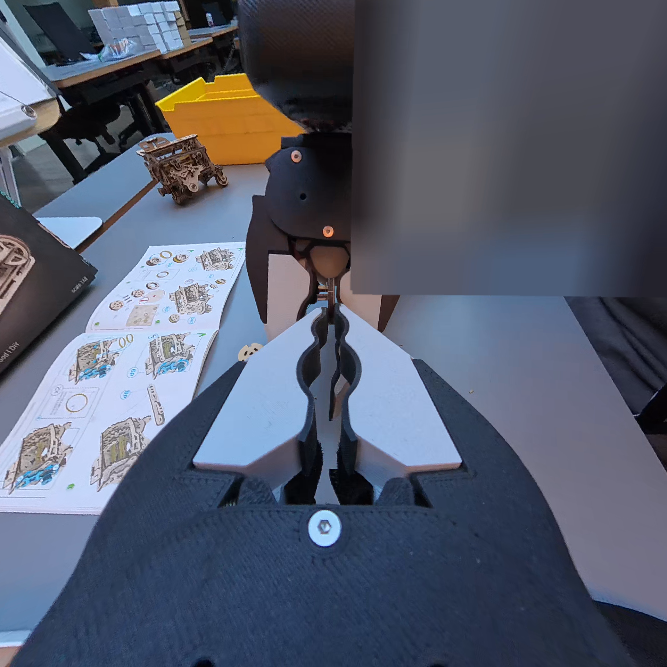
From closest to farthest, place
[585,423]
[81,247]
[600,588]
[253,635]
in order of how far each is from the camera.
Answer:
[253,635]
[600,588]
[585,423]
[81,247]

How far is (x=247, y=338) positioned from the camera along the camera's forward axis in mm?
266

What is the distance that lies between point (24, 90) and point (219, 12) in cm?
648.1

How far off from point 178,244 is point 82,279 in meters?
0.115

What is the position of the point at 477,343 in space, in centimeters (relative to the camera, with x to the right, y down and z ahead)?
(12.5, 0.9, 24.3)

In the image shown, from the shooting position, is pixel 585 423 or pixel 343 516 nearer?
pixel 343 516

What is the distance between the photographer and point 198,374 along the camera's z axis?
0.240m

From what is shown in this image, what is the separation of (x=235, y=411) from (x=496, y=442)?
0.068 meters

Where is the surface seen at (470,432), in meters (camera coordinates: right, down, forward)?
(0.035, 0.025, 0.071)

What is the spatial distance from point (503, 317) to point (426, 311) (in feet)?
0.225

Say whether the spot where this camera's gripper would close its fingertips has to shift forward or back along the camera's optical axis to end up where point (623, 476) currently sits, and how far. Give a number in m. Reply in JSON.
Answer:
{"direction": "forward", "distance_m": 0.020}

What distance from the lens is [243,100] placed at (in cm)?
45.2

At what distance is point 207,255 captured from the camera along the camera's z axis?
0.359m

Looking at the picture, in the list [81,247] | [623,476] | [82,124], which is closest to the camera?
[623,476]

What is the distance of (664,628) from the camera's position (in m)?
0.123

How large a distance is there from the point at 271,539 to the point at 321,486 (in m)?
0.148

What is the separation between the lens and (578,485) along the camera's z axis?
0.171 meters

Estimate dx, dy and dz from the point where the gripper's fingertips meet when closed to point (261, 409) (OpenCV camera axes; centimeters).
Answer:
(-2.0, 3.6, -7.5)

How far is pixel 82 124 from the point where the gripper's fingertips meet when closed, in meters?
3.217

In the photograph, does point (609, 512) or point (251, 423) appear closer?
point (251, 423)

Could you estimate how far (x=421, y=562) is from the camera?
0.151ft

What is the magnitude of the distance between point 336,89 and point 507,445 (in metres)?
0.102

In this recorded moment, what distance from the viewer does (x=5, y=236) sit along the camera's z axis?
0.260 metres

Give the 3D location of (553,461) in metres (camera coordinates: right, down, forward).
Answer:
(0.142, 0.083, 0.181)

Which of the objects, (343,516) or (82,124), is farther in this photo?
(82,124)

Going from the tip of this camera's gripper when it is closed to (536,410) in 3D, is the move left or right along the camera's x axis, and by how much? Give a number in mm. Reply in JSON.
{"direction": "right", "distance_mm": 148}

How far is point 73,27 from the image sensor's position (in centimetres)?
264.3
